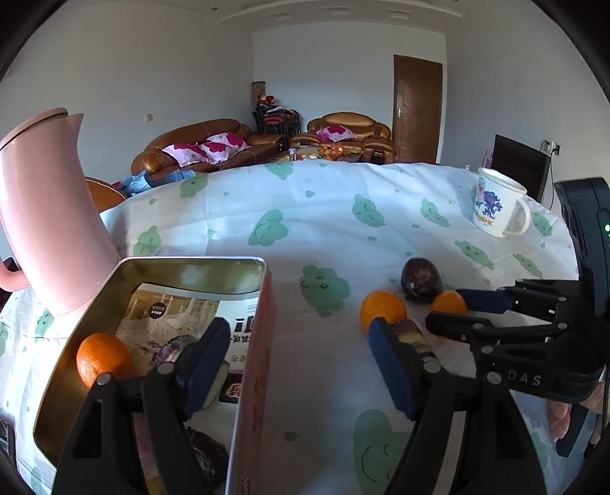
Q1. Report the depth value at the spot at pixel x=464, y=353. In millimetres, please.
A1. 143

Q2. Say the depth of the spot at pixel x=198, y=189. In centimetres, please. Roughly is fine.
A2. 31

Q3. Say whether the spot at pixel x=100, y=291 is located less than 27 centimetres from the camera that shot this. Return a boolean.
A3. True

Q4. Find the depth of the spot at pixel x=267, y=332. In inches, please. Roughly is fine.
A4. 6

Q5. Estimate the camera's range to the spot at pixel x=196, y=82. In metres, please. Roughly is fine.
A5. 2.34

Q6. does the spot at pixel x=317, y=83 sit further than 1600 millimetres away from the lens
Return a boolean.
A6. True

